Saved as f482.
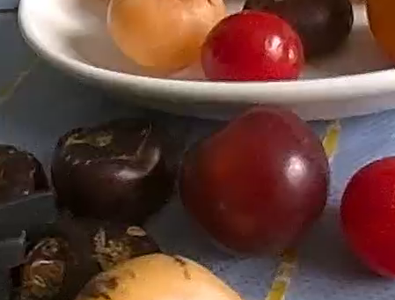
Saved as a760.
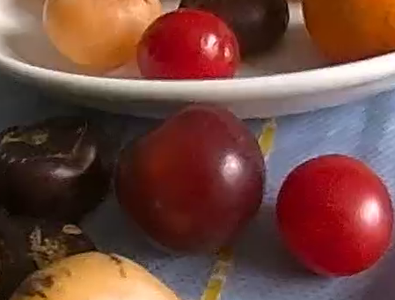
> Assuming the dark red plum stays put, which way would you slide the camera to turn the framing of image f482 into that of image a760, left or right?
right
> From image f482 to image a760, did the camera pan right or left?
right
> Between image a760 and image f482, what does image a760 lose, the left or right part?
left
